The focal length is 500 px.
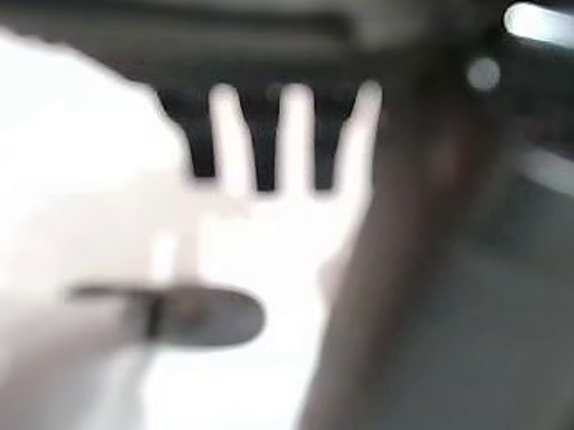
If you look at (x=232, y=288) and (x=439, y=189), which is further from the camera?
(x=232, y=288)

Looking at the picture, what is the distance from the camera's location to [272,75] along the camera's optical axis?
7.1cm

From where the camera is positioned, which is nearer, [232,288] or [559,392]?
[559,392]

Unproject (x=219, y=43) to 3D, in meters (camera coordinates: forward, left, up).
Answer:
(0.061, 0.008, 0.020)

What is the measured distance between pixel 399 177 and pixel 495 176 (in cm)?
1.5

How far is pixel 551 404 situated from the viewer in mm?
62

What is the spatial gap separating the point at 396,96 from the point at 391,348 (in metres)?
0.033

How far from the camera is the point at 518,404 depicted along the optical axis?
62 millimetres

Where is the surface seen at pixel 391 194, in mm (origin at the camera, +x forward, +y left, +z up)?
(64, -13, 3)

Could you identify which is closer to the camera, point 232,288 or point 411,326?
point 411,326

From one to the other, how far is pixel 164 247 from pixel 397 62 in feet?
1.513

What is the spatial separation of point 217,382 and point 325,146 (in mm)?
383

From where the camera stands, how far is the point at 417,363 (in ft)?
0.205

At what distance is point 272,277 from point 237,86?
43.8cm

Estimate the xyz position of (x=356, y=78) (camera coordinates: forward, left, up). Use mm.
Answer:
(68, -9, 18)

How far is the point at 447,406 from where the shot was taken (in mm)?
64

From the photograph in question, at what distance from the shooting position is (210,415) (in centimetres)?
47.8

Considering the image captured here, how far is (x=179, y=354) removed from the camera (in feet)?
1.595

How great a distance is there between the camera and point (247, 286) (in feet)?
1.643

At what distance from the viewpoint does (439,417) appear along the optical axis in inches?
2.60
